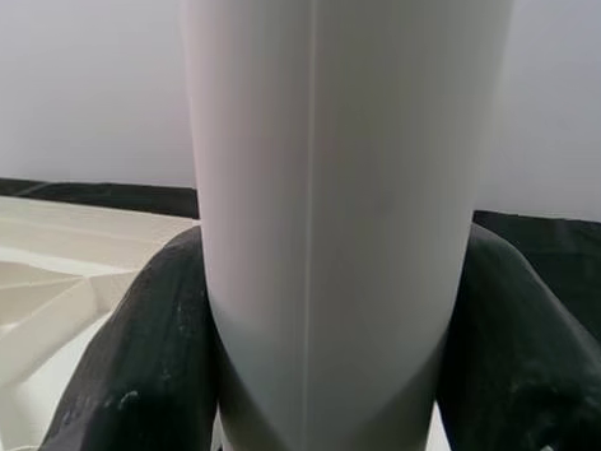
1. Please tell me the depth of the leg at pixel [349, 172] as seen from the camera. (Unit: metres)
It's about 0.053m away.
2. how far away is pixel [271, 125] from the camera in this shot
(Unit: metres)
About 0.053m.
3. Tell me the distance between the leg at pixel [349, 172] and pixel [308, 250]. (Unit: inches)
About 0.4in.
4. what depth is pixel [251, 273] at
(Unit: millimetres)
That's 58mm.
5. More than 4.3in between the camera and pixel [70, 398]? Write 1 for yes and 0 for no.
0
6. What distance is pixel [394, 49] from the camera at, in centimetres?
Around 5.3cm.
